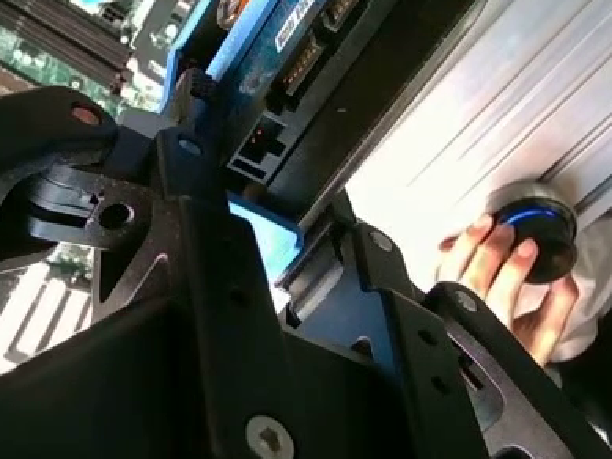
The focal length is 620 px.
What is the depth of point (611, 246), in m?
0.701
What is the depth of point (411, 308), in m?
0.102
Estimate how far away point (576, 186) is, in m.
0.464
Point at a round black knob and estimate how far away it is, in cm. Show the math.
Position in the image: (526, 206)
Edge pixels: (516, 183), (565, 274)
Apparent size = sqrt((565 - 516)**2 + (274 - 183)**2) = 103 px
Actual size ~ 7.4 cm
Distance = focal length * actual size / apparent size = 620 * 7.4 / 103 = 44.5 cm
